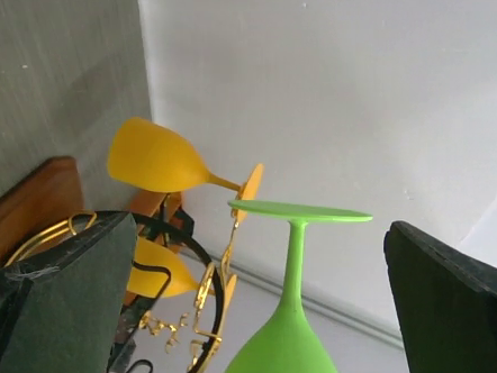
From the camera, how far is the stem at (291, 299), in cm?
23

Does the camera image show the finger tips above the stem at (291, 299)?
yes

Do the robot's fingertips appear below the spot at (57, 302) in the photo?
no

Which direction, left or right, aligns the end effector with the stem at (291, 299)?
right

